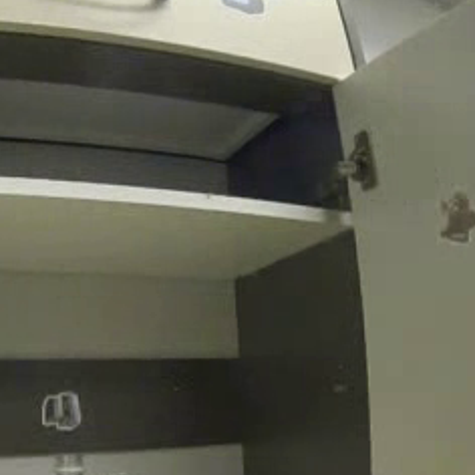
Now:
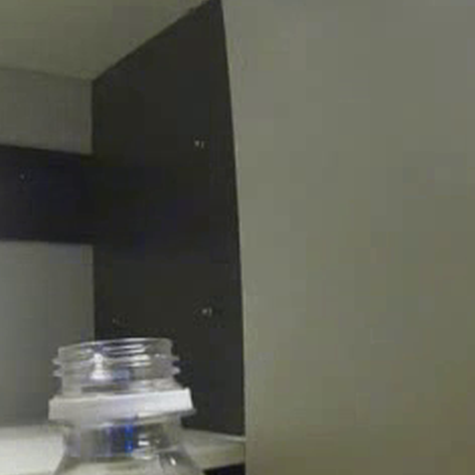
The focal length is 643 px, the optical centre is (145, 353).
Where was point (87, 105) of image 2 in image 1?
[232, 306]
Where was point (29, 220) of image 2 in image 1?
[184, 428]
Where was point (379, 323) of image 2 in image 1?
out of view
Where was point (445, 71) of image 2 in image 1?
out of view
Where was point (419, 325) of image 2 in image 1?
out of view
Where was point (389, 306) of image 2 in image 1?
out of view
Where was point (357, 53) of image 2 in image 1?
out of view
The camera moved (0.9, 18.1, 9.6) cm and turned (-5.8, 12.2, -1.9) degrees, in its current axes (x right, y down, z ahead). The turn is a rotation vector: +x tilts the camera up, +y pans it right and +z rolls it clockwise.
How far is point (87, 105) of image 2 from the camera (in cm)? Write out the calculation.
Same point in image 1: (232, 306)
Lens distortion: too large to triangulate
Depth ≈ 70.4 cm
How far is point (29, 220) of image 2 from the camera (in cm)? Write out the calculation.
Same point in image 1: (184, 428)
Lens distortion: too large to triangulate
Depth ≈ 66.9 cm
